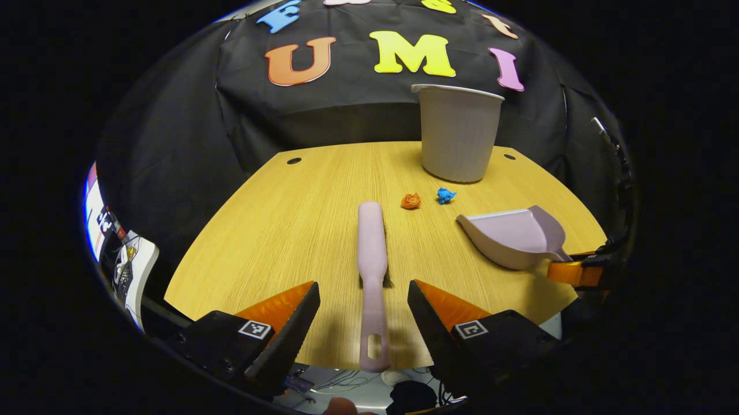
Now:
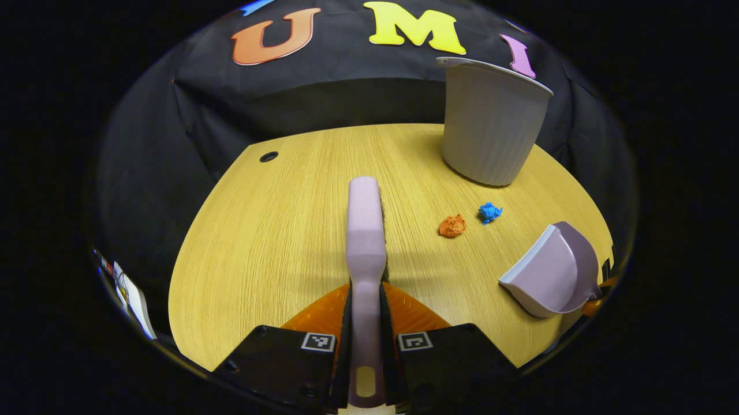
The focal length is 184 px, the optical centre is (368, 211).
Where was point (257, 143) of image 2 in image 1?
[284, 152]
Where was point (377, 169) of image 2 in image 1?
[369, 171]
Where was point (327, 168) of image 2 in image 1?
[335, 169]
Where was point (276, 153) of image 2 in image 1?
[300, 159]
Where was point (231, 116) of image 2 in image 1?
[265, 128]
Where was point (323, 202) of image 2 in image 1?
[328, 188]
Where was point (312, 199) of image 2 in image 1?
[321, 186]
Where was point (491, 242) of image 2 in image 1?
[444, 215]
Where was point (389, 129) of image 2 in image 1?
[388, 145]
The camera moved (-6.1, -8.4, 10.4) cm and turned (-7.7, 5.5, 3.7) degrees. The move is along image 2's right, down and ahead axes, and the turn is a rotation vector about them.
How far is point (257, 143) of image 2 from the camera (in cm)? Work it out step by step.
Same point in image 1: (284, 152)
Lens distortion: too large to triangulate
Depth by eye ~ 43.4 cm
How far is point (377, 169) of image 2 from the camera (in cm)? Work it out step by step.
Same point in image 1: (369, 171)
Lens distortion: small
With the camera's turn undone = (369, 171) rotated by (7.7, -5.5, -3.7) degrees = (347, 144)
Parallax in x = 347 - 377 = -30 px
Pixels from centre = 347 - 368 = -21 px
Depth = (focal length * move right - pixels from centre * move ahead) / parallax = (184 * (-6.1) - (-21) * 10.4) / (-30) = (-1122.4 - (-218.4)) / (-30) = -904 / (-30) = 30.1 cm
